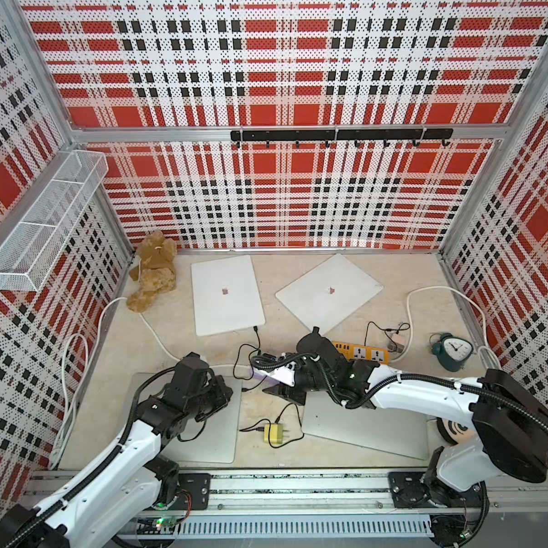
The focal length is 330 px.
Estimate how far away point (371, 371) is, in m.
0.609
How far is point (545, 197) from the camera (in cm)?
82.0
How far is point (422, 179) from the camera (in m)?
1.056
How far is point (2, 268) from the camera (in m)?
0.657
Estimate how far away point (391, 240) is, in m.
1.264
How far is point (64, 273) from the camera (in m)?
0.915
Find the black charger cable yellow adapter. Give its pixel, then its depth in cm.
(273, 433), 80.9 cm
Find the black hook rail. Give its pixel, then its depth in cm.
(328, 135), 89.6 cm
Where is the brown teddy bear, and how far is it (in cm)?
(155, 272), 97.1 cm
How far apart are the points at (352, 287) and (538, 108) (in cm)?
67.0
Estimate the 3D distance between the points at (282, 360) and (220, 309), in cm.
35.5
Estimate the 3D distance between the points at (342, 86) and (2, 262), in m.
0.854
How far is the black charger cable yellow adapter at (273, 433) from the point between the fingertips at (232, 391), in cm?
14.2
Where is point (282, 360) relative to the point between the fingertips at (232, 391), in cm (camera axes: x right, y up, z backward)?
12.5, 9.6, 7.6
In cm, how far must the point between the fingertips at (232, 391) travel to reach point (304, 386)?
22.6
